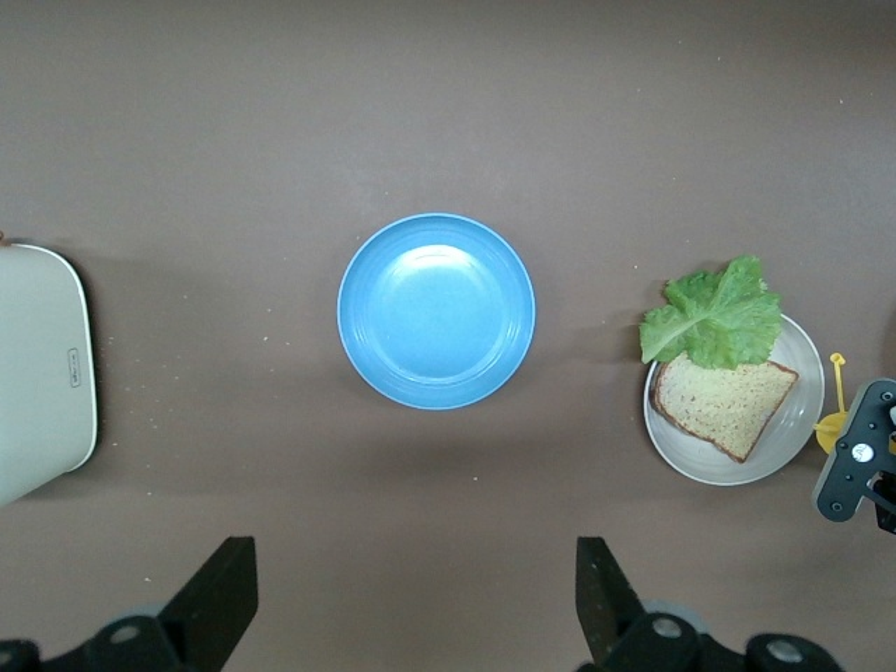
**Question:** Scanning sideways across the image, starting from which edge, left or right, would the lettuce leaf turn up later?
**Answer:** left

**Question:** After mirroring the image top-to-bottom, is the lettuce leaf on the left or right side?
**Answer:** right

